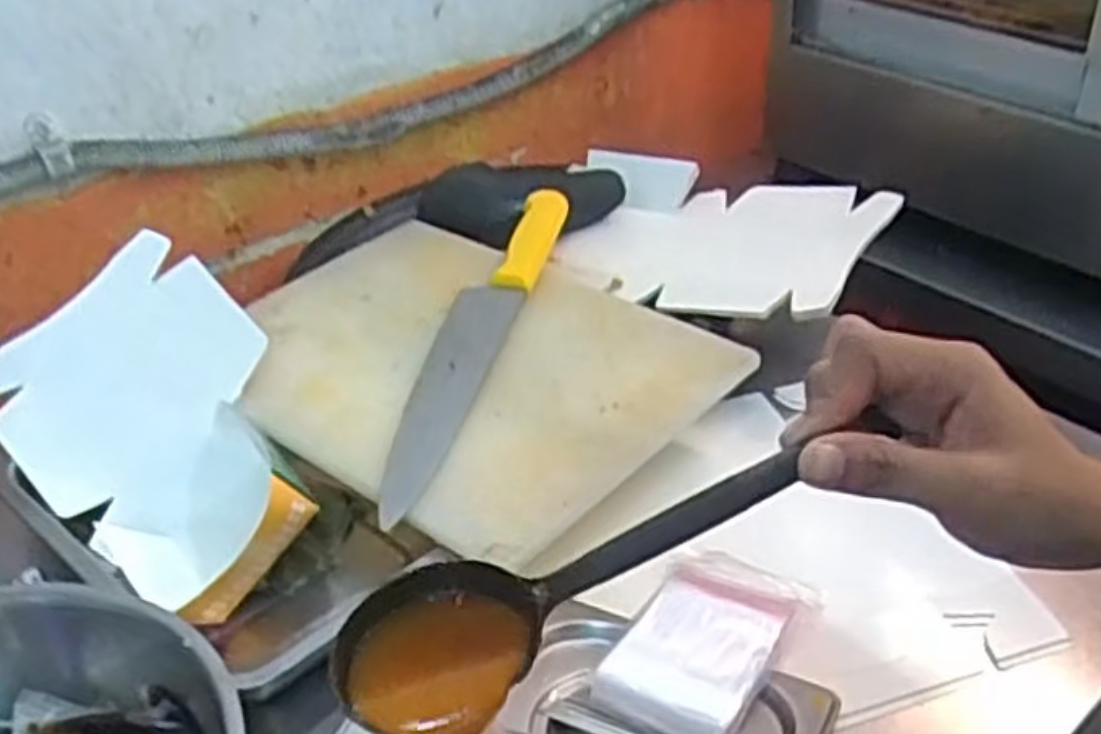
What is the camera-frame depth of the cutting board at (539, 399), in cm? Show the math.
Opposite edges: (255, 302), (643, 468)
Actual span across the view: about 29.1 cm
Span in the image = sqrt((643 - 255)^2 + (468 - 302)^2) = 422 px
Focal length: about 1080 px
Depth = focal length * actual span / span in the image = 1080 * 29.1 / 422 = 74.5 cm
